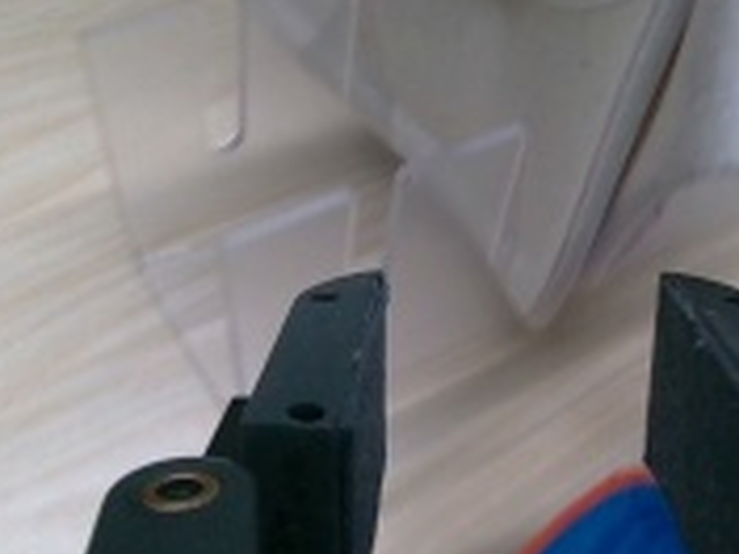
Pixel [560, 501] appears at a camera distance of 19.9 cm.
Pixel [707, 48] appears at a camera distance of 13.8 cm.
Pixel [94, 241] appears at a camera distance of 24.6 cm.
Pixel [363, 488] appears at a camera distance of 8.7 cm.
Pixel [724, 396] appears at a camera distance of 8.5 cm.
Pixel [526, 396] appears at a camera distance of 21.7 cm.
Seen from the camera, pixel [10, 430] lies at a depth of 20.7 cm.
